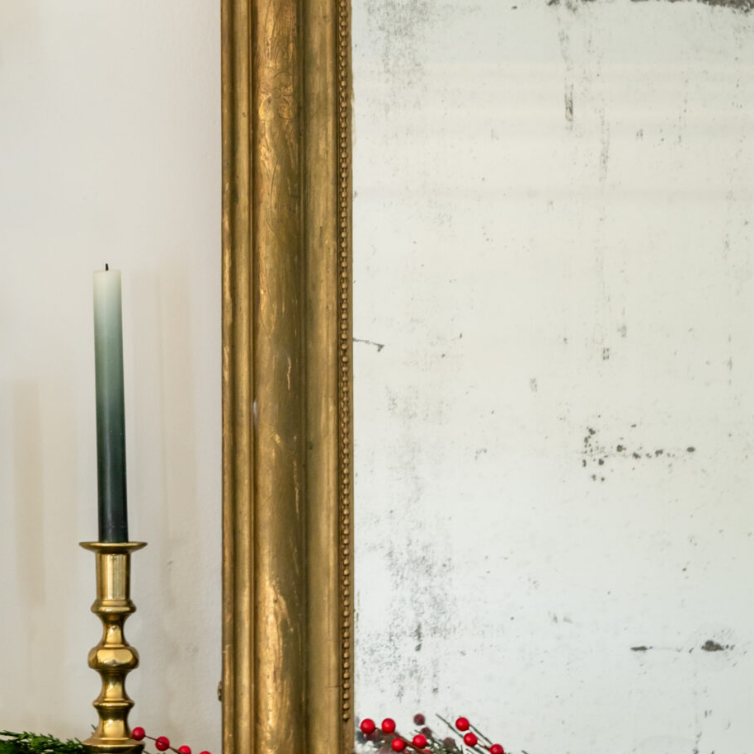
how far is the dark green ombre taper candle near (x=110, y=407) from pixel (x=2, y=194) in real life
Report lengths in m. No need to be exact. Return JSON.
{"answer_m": 0.2}

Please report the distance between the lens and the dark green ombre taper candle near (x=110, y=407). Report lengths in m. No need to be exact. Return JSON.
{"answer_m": 1.5}

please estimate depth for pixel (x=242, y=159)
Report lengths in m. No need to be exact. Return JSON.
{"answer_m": 1.6}

